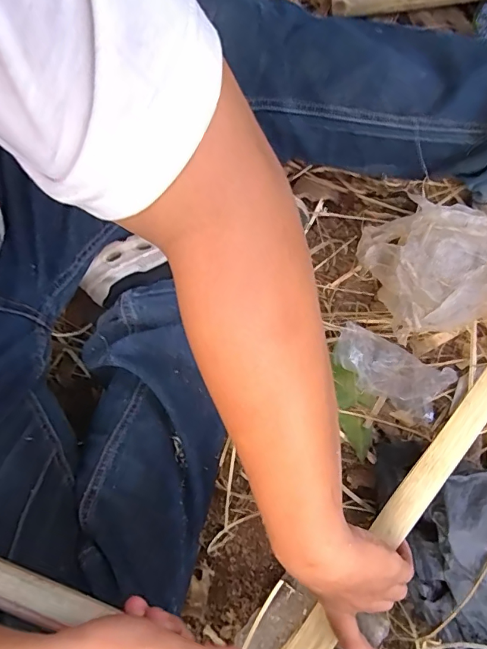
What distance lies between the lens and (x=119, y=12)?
0.167 m

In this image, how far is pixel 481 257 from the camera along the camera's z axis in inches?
20.01

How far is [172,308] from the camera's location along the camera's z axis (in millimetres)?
486

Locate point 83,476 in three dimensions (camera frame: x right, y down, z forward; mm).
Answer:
(-130, 134, 393)

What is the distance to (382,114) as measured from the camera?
510 millimetres

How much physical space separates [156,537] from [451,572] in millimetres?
261

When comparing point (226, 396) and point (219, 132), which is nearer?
point (219, 132)

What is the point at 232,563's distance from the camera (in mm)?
441

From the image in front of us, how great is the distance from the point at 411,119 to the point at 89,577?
544 mm

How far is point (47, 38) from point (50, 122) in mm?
26

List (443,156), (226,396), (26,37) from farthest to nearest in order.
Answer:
1. (443,156)
2. (226,396)
3. (26,37)

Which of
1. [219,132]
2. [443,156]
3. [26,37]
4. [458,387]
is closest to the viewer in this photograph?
[26,37]

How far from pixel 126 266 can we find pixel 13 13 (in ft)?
1.200

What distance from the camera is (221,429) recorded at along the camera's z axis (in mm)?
472

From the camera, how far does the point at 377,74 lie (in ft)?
1.702

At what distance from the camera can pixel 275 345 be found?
0.214m

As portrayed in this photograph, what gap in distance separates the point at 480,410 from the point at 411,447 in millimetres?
73

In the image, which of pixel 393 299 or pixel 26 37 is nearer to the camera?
pixel 26 37

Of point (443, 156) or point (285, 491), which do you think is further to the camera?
point (443, 156)

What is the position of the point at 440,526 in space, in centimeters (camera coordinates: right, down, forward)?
(18.1, 18.6, 36.1)

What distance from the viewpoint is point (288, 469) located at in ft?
0.791

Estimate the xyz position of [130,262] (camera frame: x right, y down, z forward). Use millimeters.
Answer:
(-113, -59, 524)

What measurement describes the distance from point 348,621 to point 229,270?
294 mm
